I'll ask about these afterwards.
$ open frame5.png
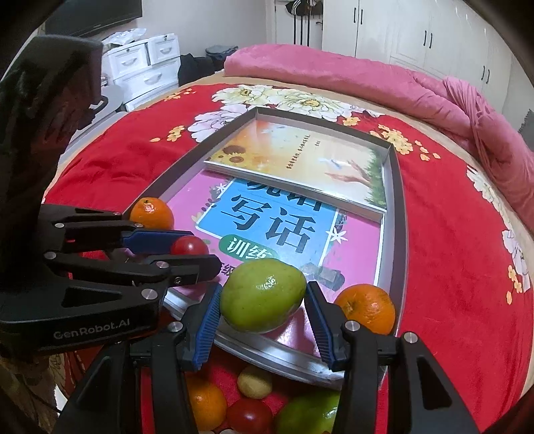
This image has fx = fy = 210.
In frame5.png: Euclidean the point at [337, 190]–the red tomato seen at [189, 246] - 145 mm
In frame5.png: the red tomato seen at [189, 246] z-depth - 137 mm
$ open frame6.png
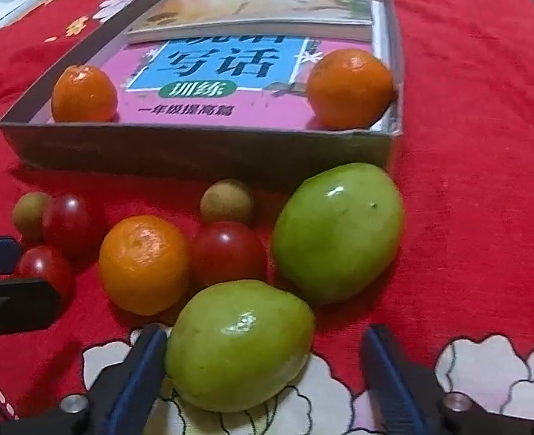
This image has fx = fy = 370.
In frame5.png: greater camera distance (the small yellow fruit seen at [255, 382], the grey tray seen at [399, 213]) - the grey tray
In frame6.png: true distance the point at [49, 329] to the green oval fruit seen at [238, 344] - 92 mm
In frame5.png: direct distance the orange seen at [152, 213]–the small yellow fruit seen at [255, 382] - 140 mm
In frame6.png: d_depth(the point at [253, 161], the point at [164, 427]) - 41 mm
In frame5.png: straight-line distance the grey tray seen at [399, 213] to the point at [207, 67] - 1704 mm
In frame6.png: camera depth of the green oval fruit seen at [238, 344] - 100 mm
